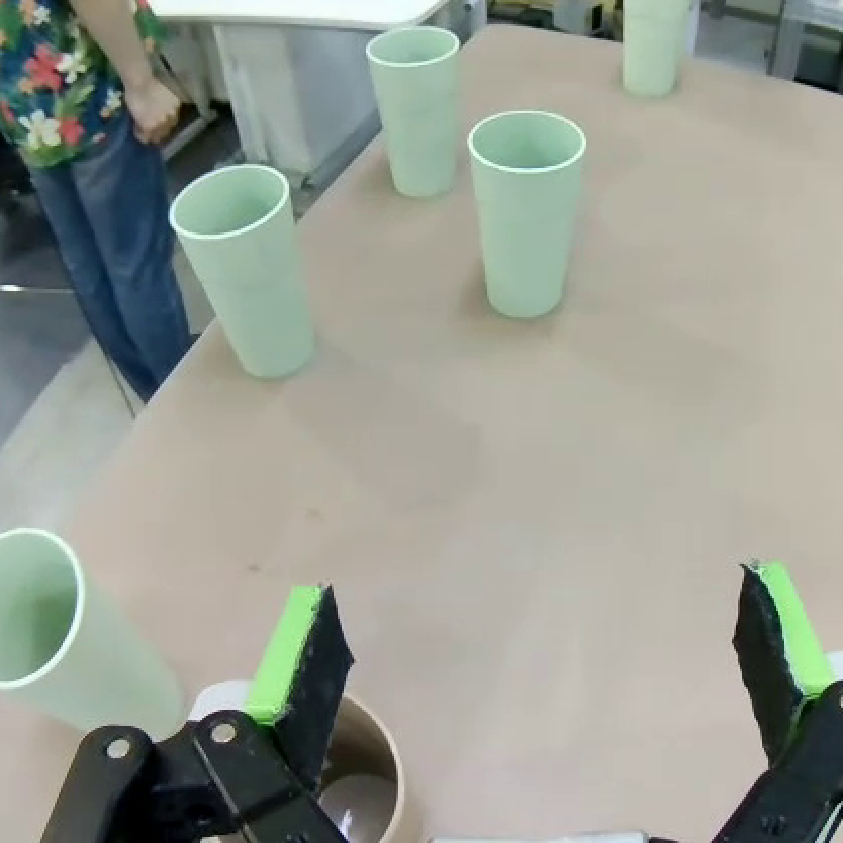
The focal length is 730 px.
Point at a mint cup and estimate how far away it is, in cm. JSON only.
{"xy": [520, 243], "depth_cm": 56.0}
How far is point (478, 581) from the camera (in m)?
0.478
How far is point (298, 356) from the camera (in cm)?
59.4
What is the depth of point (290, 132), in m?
2.275
